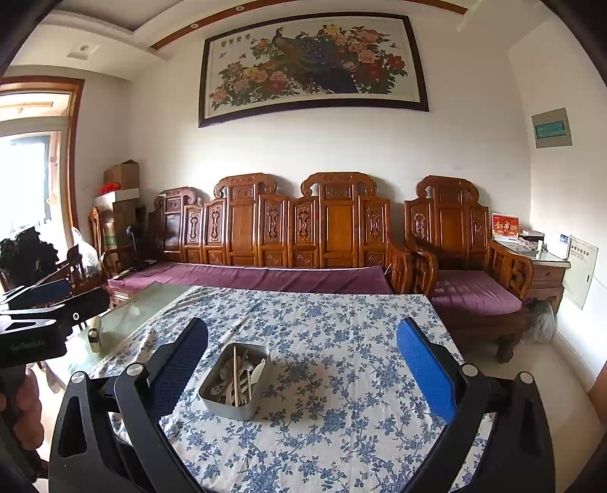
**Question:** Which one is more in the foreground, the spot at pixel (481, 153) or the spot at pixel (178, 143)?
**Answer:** spot at pixel (481, 153)

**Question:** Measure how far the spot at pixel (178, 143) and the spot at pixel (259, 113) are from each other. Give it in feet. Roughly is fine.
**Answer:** 3

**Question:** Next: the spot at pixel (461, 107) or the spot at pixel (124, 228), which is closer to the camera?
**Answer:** spot at pixel (461, 107)

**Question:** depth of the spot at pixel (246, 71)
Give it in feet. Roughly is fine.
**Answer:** 5

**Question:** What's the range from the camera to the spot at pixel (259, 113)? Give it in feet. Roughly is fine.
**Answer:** 5

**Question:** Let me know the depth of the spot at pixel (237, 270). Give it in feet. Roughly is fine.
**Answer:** 5

